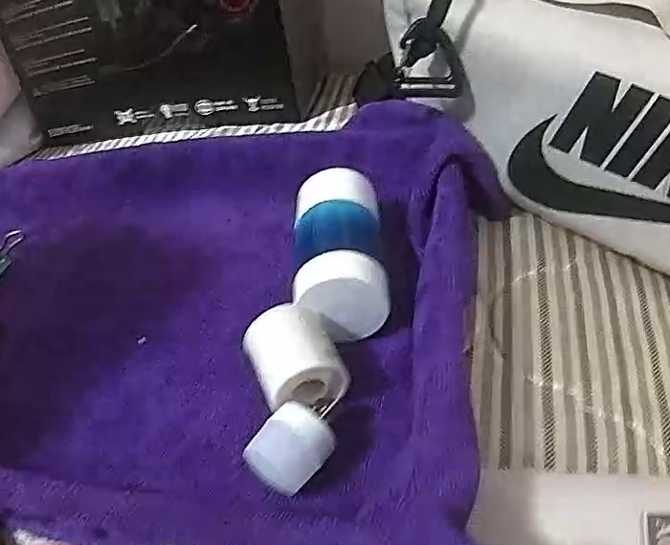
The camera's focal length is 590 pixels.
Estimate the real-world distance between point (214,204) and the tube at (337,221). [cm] about 10.1 centimeters
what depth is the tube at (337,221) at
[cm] about 23.8 centimeters
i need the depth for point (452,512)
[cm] about 13.9 centimeters
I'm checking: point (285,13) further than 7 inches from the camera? yes
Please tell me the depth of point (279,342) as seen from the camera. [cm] about 20.2 centimeters
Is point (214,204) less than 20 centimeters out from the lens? no
